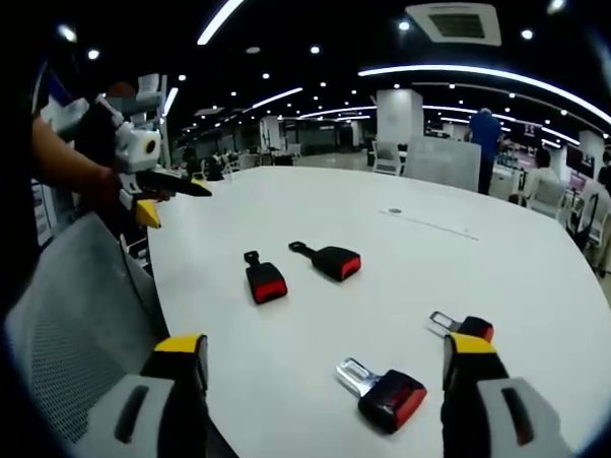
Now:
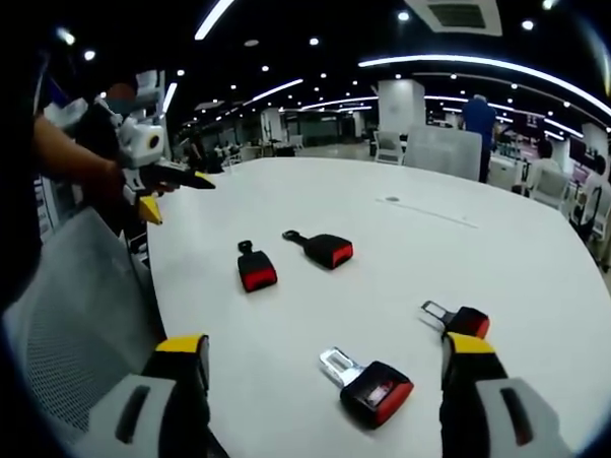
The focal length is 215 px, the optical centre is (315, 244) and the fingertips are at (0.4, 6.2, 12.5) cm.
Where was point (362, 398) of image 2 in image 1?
[382, 404]
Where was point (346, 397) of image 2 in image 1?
[365, 405]
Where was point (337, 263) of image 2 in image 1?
[346, 275]
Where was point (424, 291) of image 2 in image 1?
[429, 301]
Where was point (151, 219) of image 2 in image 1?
[150, 224]
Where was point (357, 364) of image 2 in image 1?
[373, 373]
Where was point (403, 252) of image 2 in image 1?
[408, 263]
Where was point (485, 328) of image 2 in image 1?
[490, 336]
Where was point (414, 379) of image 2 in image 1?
[426, 385]
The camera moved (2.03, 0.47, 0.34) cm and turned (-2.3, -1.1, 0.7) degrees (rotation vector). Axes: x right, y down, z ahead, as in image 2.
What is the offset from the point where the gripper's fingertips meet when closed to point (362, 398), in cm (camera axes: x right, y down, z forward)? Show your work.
In image 1: (382, 404)
Lens distortion: too large to triangulate
Depth ≈ 12.6 cm
Right of the camera ≈ 3.5 cm
Down from the camera ≈ 11.3 cm
From the fingertips = (right, down, depth) − fingertips = (3.5, 11.3, 12.6) − (0.4, 6.2, 12.5) = (3.1, 5.1, 0.1) cm
Between the fingers? no
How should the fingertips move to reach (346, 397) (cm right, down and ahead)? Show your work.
In image 1: (365, 405)
Lens distortion: too large to triangulate
Depth ≈ 13.3 cm
Right of the camera ≈ 2.4 cm
Down from the camera ≈ 11.7 cm
From the fingertips = (right, down, depth) − fingertips = (2.4, 11.7, 13.3) − (0.4, 6.2, 12.5) = (2.0, 5.5, 0.8) cm
Between the fingers? no
